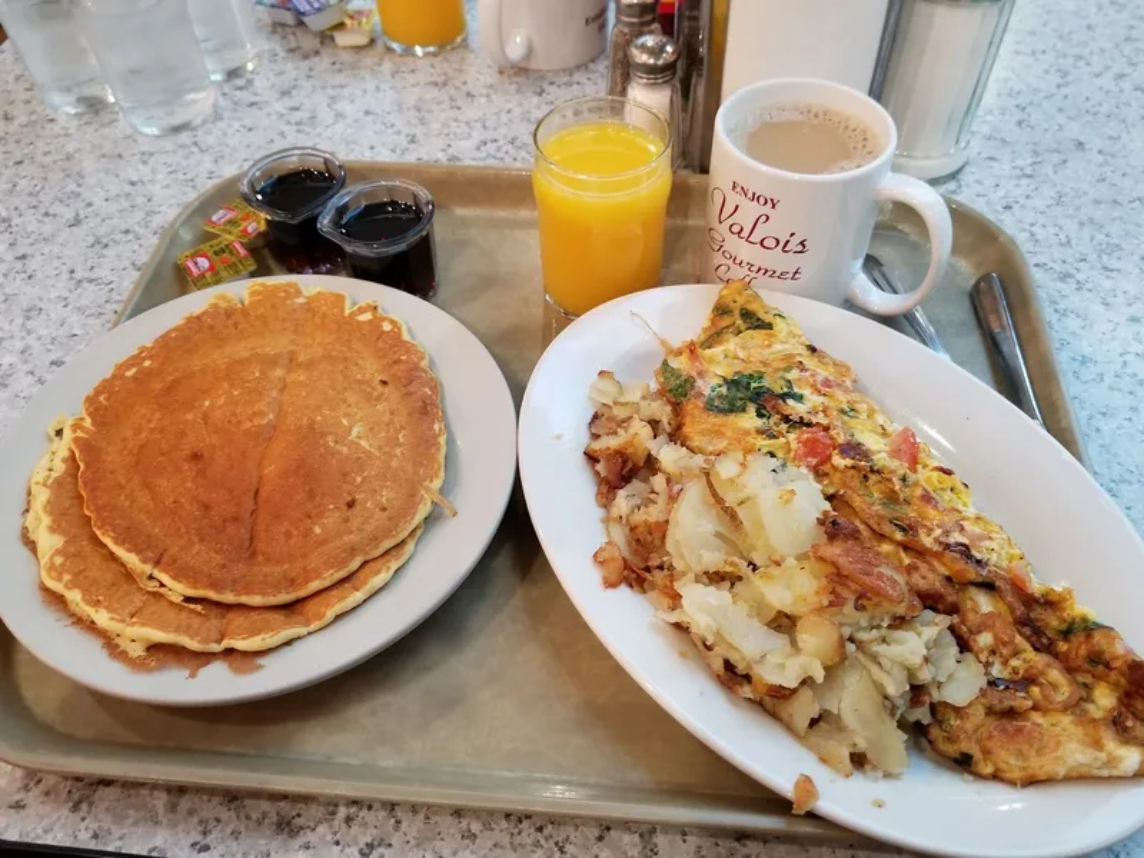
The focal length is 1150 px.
Of the two, the glass of orange juice at <601, 199> and the golden brown pancake at <153, 611>, the one nearest the camera is the golden brown pancake.
The distance from the camera to the metal knife at <1004, 339> is 22.4in.
Seen from the camera, of the spot at <199, 230> and the white ceramic cup at <810, 206> the further one is the spot at <199, 230>.
From the lens, the spot at <86, 0> is about 26.0in away.
The white ceramic cup at <810, 206> and the metal knife at <1004, 339> sit about 5.2in from each other.
